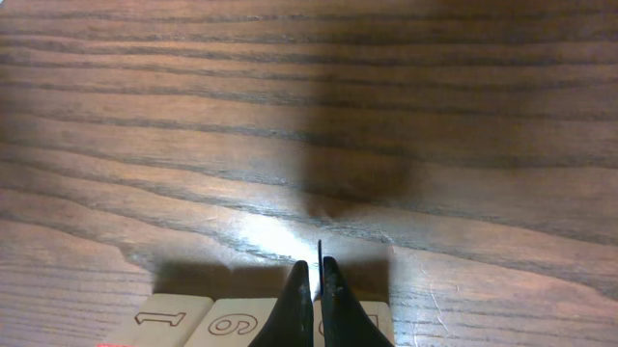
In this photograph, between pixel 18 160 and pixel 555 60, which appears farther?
pixel 18 160

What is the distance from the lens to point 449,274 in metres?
0.112

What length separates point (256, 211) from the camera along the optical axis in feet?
0.391

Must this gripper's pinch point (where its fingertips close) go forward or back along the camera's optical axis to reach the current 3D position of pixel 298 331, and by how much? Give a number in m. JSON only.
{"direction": "back", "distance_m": 0.036}

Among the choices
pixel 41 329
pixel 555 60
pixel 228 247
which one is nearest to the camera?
pixel 555 60

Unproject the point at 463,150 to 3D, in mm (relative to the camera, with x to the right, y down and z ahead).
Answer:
(52, -7, 104)

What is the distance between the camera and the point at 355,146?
4.28 inches

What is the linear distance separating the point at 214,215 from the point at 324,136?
0.053 m

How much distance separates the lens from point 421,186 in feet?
0.354

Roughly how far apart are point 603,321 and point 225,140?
5.77 inches

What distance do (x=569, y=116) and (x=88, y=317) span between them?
0.677 ft

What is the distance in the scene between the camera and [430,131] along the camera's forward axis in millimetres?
104

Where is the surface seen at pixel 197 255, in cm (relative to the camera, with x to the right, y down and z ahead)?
(-4.4, 3.4, 12.7)

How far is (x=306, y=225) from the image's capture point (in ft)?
0.384

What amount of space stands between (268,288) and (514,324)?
0.301 feet

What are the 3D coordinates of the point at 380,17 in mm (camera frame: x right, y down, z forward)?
(24, -50, 100)

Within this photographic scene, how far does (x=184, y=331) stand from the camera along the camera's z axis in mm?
109

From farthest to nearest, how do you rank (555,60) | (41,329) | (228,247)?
(41,329) → (228,247) → (555,60)

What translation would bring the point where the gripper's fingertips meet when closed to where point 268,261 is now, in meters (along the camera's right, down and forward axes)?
(-0.014, 0.000, 0.028)

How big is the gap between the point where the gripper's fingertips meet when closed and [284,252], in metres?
0.028

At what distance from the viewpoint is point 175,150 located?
0.120 meters

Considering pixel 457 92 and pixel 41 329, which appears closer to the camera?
pixel 457 92

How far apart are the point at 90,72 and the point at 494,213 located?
0.513ft

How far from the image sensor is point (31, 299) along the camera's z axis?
14.6 cm

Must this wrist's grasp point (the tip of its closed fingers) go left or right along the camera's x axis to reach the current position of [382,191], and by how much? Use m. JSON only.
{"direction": "right", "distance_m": 0.027}

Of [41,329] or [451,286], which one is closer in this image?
[451,286]

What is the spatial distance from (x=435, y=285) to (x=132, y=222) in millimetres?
122
